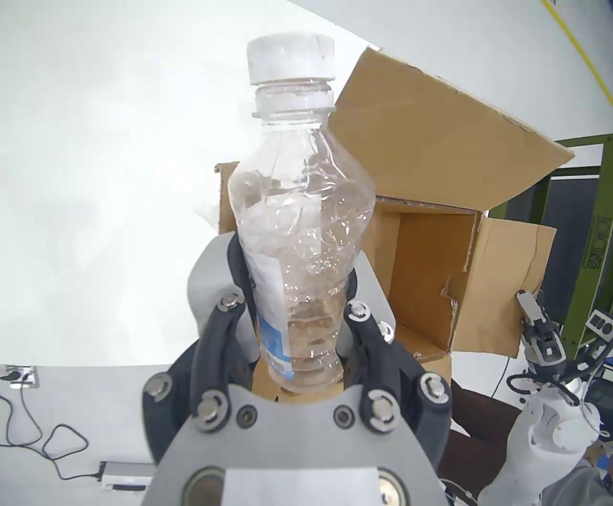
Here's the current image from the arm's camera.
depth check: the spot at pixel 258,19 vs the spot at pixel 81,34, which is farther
The spot at pixel 258,19

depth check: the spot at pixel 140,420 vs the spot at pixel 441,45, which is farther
The spot at pixel 441,45

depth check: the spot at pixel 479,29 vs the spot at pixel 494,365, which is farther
The spot at pixel 494,365

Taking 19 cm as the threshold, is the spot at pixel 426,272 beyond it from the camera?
Yes

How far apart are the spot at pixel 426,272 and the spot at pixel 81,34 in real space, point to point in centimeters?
Around 60 cm

